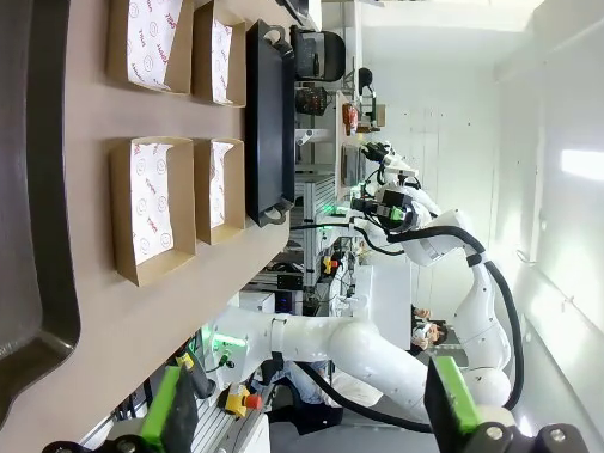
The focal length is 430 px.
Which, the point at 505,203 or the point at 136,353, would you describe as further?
the point at 505,203

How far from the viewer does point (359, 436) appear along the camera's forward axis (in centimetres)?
341.1

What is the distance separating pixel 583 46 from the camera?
8.770 feet

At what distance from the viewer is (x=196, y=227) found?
0.560 m

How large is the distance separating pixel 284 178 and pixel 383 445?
314.0 centimetres

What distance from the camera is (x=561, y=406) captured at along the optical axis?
108.47 inches

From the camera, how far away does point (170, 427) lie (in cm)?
10.6

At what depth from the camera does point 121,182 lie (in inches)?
15.25

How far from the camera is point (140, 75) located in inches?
16.75

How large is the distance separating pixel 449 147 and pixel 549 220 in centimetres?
148.7

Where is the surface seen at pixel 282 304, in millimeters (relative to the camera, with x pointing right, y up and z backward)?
(-124, -502, -2767)

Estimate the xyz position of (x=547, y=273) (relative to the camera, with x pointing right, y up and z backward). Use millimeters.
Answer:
(2096, -397, -3285)

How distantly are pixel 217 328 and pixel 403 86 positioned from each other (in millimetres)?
3981

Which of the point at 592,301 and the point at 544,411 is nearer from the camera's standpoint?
the point at 592,301

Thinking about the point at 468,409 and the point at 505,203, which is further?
the point at 505,203

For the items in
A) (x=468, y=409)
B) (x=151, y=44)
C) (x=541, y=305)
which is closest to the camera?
(x=468, y=409)

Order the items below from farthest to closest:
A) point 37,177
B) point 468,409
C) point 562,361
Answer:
point 562,361
point 37,177
point 468,409

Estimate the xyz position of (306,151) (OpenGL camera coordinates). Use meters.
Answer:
(0.030, 0.478, -2.719)

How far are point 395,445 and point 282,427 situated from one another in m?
0.992

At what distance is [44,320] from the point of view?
30.2cm

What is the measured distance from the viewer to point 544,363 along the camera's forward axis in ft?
10.309

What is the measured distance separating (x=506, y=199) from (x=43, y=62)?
15.054ft

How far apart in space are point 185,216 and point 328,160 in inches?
83.36
